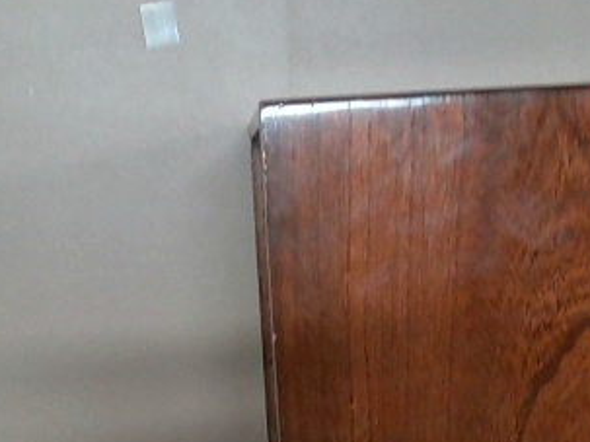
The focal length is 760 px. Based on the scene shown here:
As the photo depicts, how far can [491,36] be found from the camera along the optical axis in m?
0.580

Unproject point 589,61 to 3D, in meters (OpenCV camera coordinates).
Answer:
(0.218, -0.117, 0.588)

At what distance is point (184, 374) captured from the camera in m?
0.573

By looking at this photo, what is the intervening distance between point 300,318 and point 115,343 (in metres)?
0.248

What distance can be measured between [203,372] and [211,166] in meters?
0.158

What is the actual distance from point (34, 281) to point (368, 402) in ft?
0.988

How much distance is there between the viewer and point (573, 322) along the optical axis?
1.253 feet

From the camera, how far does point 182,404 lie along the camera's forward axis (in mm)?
574

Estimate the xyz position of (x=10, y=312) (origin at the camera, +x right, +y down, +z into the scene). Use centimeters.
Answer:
(-21.7, 7.0, 55.7)

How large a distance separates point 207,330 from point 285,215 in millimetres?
236

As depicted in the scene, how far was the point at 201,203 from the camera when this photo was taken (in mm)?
566

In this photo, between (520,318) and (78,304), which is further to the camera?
(78,304)

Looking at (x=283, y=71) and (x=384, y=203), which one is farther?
(x=283, y=71)

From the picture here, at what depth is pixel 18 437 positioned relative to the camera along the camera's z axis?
1.847ft

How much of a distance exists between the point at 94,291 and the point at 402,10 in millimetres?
308

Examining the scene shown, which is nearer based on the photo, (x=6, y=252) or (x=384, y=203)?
(x=384, y=203)

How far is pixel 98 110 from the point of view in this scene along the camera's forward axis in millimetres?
555

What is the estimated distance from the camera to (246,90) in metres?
0.564

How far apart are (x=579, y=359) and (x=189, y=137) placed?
1.027 ft

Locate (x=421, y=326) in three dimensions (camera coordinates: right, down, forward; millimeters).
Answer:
(62, 52, 373)

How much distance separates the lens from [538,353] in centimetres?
38.1
